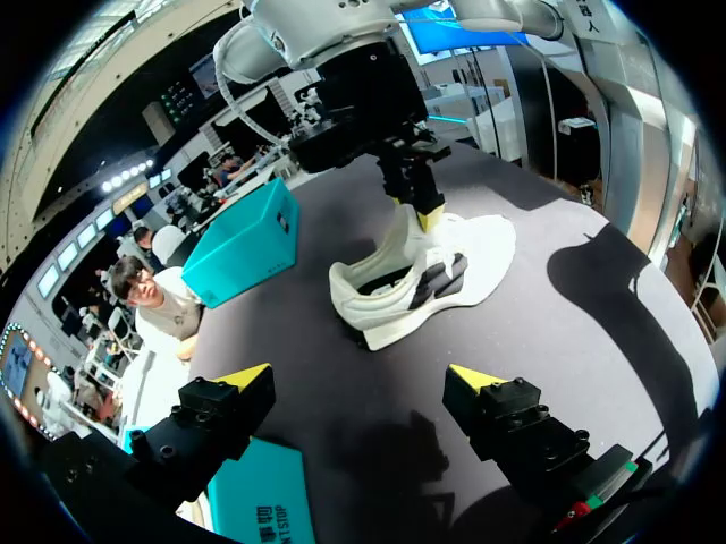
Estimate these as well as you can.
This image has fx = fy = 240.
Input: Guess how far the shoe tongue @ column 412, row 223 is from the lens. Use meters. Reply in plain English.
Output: Seen from the camera, the shoe tongue @ column 412, row 223 lies at a depth of 0.255 meters.
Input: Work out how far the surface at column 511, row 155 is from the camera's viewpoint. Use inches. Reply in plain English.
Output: The surface at column 511, row 155 is at a depth of 62.9 inches.
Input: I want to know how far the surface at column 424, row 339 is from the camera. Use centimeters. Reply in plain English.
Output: From the viewpoint of this photo, the surface at column 424, row 339 is 30.1 centimeters away.
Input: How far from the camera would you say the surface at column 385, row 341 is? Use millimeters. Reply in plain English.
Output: The surface at column 385, row 341 sits 312 millimeters from the camera.
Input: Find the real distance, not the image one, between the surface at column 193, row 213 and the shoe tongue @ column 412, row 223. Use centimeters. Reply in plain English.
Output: The estimated distance from the shoe tongue @ column 412, row 223 to the surface at column 193, row 213 is 584.4 centimeters.
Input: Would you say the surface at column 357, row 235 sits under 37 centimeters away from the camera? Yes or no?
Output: no
